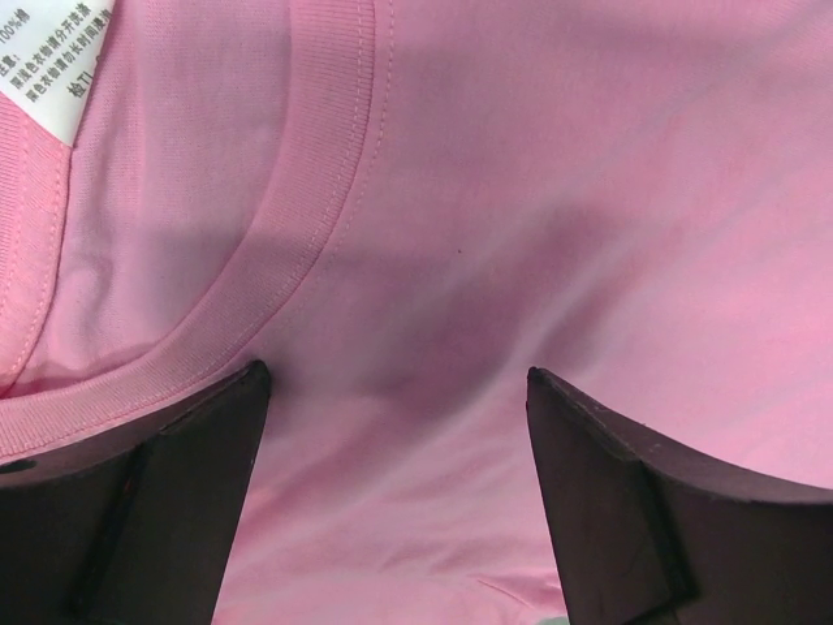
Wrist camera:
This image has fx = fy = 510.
(1) In image coordinates, must the white label located at [50, 38] move up or down to reach the pink t-shirt located at [406, 202]?
Solution: down
(2) Which horizontal direction in the frame leads the white label located at [50, 38] to the pink t-shirt located at [406, 202]?
Solution: right
(3) Advancing 6 cm: do the gripper fingertips stop short of the pink t-shirt located at [406, 202]? Yes or no?
Solution: no
(4) Picture the gripper moving 1 cm forward the way it points: would its fingertips end up past the white label located at [50, 38]? Yes or no?
Solution: no
